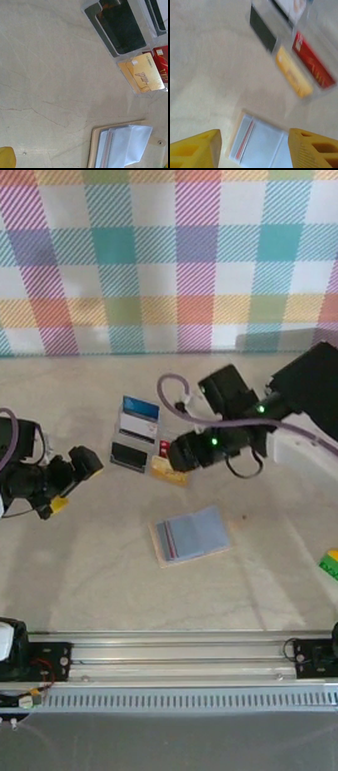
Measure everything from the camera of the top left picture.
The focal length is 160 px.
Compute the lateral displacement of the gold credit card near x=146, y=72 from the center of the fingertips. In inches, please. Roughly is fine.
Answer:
Right by 4in
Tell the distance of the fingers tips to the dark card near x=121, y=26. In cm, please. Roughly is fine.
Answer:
18cm
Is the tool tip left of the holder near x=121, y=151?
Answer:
Yes
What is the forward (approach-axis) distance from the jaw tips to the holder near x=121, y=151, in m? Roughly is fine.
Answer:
0.16m
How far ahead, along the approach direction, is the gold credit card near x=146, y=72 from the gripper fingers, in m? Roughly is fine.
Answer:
0.19m
